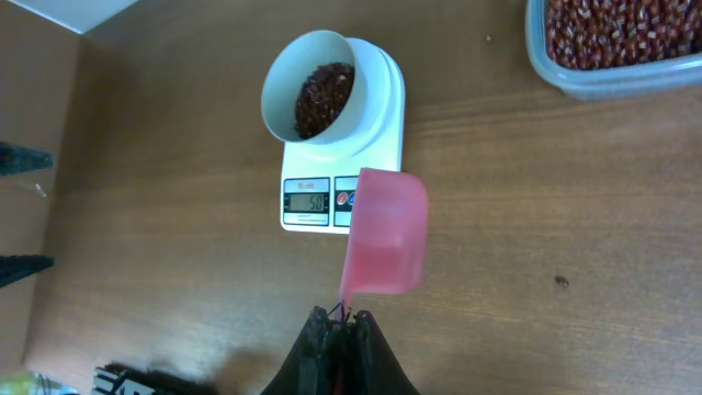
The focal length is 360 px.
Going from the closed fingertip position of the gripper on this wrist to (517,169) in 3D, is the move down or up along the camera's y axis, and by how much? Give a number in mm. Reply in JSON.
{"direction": "up", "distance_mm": 60}

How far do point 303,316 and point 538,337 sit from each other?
24.7 centimetres

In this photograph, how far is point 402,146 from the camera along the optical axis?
0.39 m

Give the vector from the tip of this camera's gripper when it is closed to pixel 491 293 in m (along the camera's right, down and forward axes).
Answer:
(0.130, 0.052, 0.224)

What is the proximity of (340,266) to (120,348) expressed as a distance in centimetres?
46.2

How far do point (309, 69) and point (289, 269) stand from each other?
241 millimetres

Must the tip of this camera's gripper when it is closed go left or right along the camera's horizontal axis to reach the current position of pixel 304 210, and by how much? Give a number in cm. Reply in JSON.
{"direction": "left", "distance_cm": 5.1}

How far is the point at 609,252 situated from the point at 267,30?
51.8 cm

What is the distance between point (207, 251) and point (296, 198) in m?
0.19

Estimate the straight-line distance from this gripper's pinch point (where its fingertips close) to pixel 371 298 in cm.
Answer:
29.4

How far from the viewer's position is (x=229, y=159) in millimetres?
534

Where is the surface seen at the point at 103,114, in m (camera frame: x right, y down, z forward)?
(-0.540, -0.182, 0.780)

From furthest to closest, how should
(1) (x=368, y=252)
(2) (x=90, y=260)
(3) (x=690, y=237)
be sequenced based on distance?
(2) (x=90, y=260), (3) (x=690, y=237), (1) (x=368, y=252)

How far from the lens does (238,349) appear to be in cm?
46.3

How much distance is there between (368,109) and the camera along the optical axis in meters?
0.37

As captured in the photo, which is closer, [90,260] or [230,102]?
[230,102]

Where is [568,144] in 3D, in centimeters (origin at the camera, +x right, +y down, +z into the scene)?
(19.2, -4.6, 30.8)

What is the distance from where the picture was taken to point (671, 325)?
255 mm

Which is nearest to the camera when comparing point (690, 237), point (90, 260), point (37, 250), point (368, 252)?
point (368, 252)

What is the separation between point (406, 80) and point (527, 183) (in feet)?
0.57

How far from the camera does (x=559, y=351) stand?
0.29 metres

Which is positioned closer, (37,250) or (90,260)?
(90,260)

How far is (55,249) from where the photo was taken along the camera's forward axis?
79.0 centimetres

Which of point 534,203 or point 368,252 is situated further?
point 534,203

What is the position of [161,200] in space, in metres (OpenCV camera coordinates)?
(-0.319, 0.006, 0.607)

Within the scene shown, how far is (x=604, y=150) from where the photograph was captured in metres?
0.29

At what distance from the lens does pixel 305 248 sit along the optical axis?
0.43m
